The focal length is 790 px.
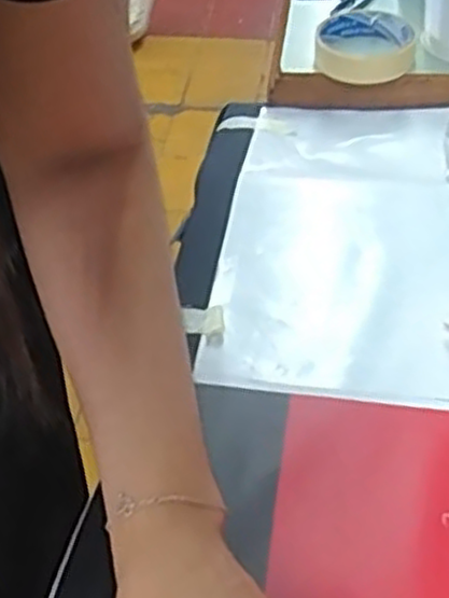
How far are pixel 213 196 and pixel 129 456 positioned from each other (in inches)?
11.45

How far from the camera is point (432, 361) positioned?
1.554 ft

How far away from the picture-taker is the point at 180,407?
36.7 cm

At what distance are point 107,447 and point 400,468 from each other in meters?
0.167

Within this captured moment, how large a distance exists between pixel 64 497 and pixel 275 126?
39.8cm

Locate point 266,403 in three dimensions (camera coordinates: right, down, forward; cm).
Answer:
(2.4, 6.0, 46.2)

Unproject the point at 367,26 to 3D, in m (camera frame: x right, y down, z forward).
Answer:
(0.127, -0.243, 0.690)

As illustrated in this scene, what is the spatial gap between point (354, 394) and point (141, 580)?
0.618ft

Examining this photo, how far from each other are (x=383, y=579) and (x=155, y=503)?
12.7cm

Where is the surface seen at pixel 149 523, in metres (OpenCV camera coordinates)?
(-0.032, 0.094, 0.337)

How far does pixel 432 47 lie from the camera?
66.8 cm

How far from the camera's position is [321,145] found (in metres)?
0.660

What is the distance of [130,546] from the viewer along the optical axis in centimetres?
33.7

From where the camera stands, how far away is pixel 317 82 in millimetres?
676

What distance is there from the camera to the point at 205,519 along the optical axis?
348 millimetres

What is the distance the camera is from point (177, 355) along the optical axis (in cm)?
37.7

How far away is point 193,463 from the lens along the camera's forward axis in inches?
14.20
